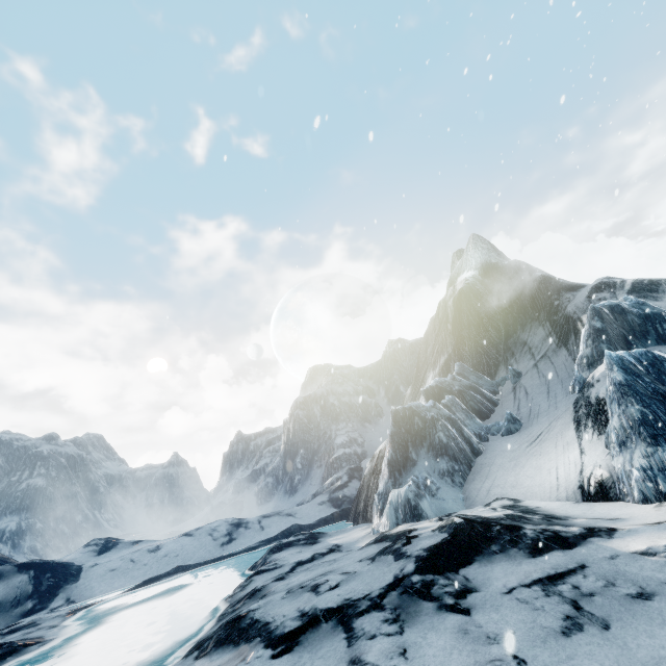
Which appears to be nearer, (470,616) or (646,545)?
(470,616)

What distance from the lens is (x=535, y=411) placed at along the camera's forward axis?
24422 mm

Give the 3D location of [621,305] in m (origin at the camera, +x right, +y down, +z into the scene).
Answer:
(20.03, -1.91, 23.09)

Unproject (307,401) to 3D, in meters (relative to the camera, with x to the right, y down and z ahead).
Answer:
(-5.79, 15.48, 75.62)

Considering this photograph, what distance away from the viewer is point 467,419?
27.2 meters

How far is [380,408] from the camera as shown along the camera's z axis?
69.7 metres

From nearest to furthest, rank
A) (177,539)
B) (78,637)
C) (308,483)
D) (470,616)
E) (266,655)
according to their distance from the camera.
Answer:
1. (470,616)
2. (266,655)
3. (78,637)
4. (177,539)
5. (308,483)

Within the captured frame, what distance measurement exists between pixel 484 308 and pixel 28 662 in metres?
46.1

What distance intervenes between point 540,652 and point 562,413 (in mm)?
18667

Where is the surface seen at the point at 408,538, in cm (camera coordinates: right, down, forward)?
(258, 703, 1138)

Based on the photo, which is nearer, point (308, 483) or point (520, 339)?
point (520, 339)

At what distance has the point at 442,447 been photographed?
2253cm

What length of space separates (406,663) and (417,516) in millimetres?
13303

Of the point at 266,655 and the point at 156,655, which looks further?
the point at 156,655

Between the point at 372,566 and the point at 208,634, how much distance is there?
6.04 metres

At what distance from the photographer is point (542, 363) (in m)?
30.3

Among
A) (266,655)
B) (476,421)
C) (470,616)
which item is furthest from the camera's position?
(476,421)

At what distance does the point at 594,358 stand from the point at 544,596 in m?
20.3

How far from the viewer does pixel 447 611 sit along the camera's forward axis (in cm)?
722

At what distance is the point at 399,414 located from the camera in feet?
88.1

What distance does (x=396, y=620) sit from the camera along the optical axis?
7379 mm

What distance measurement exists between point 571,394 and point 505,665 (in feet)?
72.4

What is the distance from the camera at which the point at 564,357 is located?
28.7m
